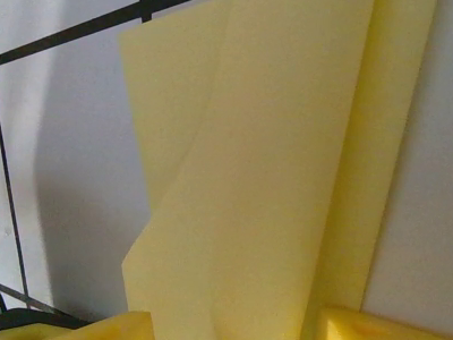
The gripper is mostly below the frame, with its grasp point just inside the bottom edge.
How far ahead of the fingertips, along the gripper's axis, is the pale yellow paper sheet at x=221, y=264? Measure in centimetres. Projected onto the approach axis, the distance from the fingertips to the pale yellow paper sheet at x=221, y=264 comes to 0.9 cm.
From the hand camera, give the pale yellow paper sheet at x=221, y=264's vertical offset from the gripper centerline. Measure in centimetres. In the tool frame, the up-or-down offset from the tool line to the pale yellow paper sheet at x=221, y=264 is 1.1 cm up.
